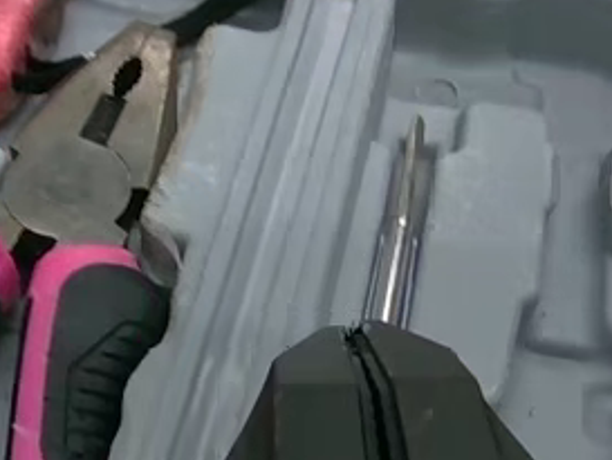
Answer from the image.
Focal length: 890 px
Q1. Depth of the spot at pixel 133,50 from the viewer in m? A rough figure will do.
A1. 0.17

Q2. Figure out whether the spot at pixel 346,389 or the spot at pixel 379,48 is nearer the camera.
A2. spot at pixel 346,389

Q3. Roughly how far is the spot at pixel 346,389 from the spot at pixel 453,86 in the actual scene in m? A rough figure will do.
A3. 0.11

